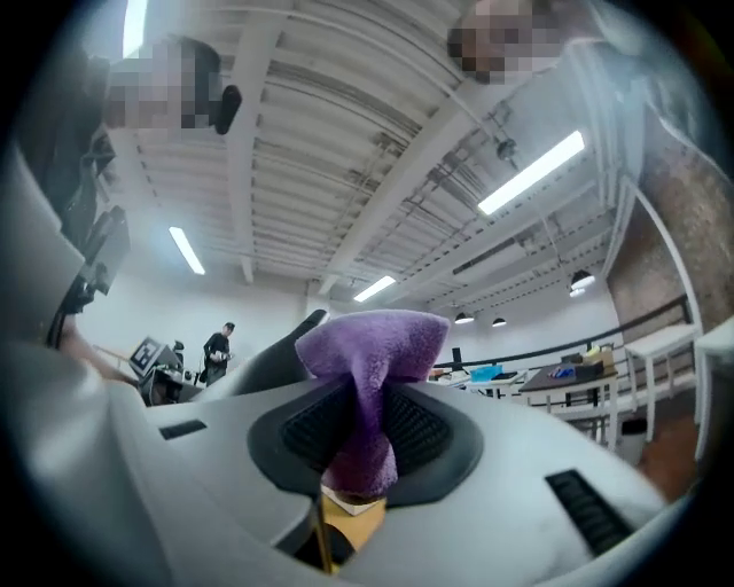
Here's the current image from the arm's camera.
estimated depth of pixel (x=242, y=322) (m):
2.9
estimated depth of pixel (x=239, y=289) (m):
3.1
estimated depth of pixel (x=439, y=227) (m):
2.4
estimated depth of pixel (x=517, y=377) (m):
1.3
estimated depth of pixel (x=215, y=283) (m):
2.8
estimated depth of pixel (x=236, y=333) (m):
2.8
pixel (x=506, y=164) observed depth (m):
1.3
